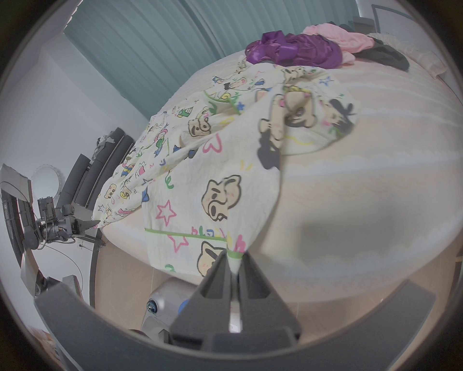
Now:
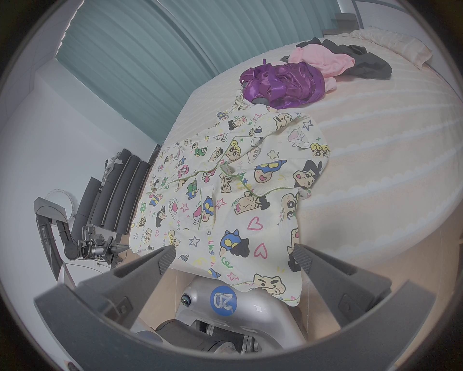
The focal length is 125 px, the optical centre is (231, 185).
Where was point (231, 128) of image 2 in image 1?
[226, 89]
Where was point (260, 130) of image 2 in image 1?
[262, 82]
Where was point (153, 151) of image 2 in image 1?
hidden
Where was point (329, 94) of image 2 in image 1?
[346, 66]
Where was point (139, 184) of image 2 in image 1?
hidden
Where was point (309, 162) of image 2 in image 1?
[338, 104]
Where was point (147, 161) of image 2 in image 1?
hidden
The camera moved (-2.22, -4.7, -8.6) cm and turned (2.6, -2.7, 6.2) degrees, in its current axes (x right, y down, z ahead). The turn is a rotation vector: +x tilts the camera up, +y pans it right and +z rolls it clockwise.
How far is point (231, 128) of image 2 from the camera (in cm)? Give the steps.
Match in image 1: (226, 89)
Lens distortion: too large to triangulate
Depth ≈ 34.8 cm
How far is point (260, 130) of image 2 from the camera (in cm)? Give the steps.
Match in image 1: (262, 82)
Lens distortion: too large to triangulate
Depth ≈ 25.9 cm
